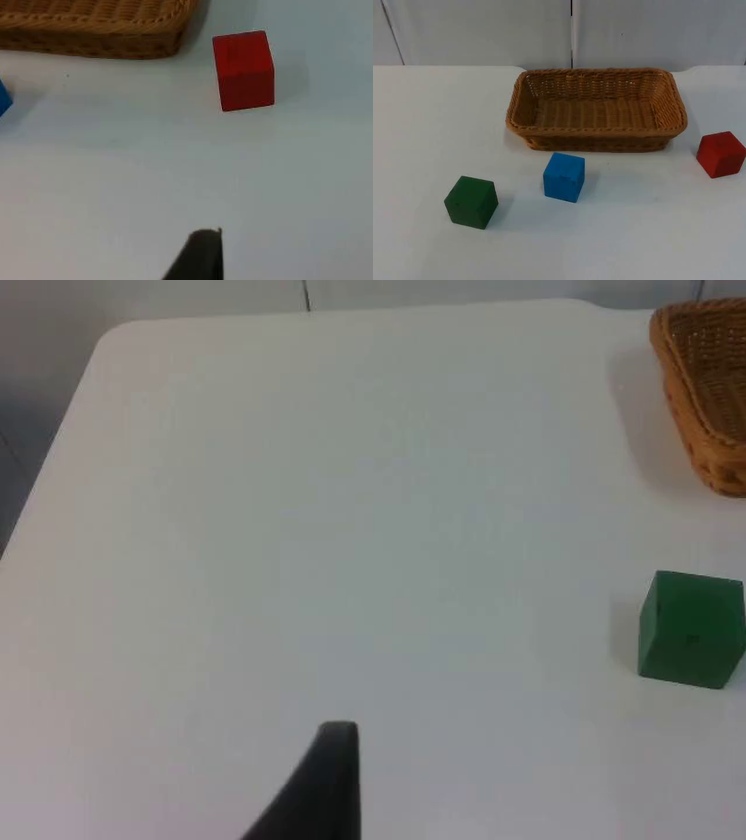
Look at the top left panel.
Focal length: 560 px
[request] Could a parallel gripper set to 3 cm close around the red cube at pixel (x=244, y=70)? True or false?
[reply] false
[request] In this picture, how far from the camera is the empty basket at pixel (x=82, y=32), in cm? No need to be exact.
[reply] around 50 cm
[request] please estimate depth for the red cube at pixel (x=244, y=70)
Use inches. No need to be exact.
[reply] around 19 in
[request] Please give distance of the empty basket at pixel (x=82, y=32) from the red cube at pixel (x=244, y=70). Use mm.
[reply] around 151 mm
